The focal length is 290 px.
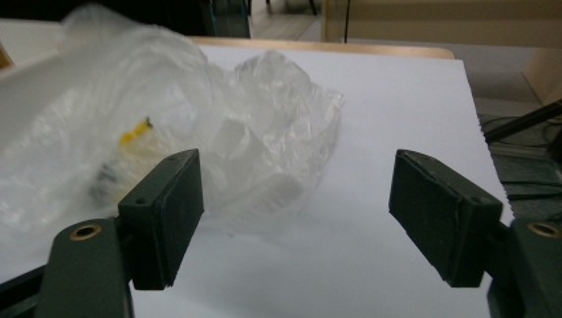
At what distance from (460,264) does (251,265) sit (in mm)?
126

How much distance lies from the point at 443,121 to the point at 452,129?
0.014 metres

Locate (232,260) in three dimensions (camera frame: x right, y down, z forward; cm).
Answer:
(-2.9, 6.3, 17.7)

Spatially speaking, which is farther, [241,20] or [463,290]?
[241,20]

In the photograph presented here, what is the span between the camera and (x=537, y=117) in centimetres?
108.8

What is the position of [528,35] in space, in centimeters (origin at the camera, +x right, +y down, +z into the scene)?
(107.2, -53.4, 123.9)

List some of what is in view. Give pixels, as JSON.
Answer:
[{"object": "crumpled clear plastic bag", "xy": [165, 139]}]

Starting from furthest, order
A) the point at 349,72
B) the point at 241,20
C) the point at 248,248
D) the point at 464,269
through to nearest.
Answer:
the point at 241,20 > the point at 349,72 > the point at 248,248 > the point at 464,269

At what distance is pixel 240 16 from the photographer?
194.5 centimetres

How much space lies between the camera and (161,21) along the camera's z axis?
140.9 cm

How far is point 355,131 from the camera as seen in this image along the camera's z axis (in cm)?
27.0

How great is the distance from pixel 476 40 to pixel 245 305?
1608mm

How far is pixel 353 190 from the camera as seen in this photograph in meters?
0.214

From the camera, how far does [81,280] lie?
0.165ft

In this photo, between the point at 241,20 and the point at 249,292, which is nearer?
the point at 249,292

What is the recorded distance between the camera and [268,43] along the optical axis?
0.537 m

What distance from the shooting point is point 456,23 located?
1.296 meters

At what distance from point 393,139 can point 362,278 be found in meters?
0.140
